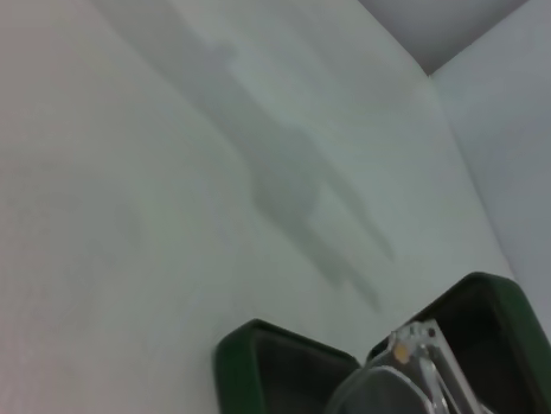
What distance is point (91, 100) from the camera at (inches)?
It's about 9.8 in away.
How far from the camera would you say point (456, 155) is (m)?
Estimated at 0.635 m.
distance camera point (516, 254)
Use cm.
About 54.9 cm.
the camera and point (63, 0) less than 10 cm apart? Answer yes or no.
No.
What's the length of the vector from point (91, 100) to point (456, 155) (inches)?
~17.5 in
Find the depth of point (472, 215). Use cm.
Approximately 56.3 cm.
